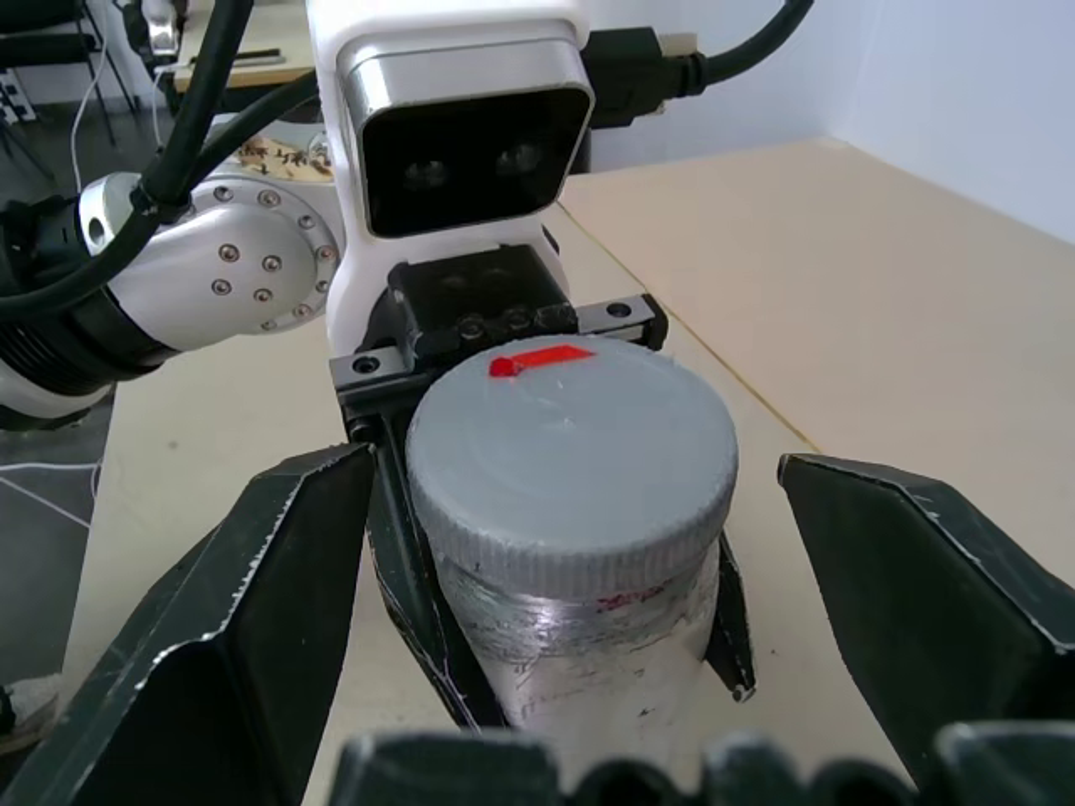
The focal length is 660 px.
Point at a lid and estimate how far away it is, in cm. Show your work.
Location: (573, 479)
Opposite edges: (410, 467), (736, 467)
Size in the image = 736 - 410 = 326 px
True size ≈ 4.6 cm
Depth = focal length * true size / size in the image = 660 * 4.6 / 326 = 9.3 cm
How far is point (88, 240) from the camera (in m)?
0.192
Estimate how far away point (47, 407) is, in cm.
21.6
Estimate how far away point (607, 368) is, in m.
0.109
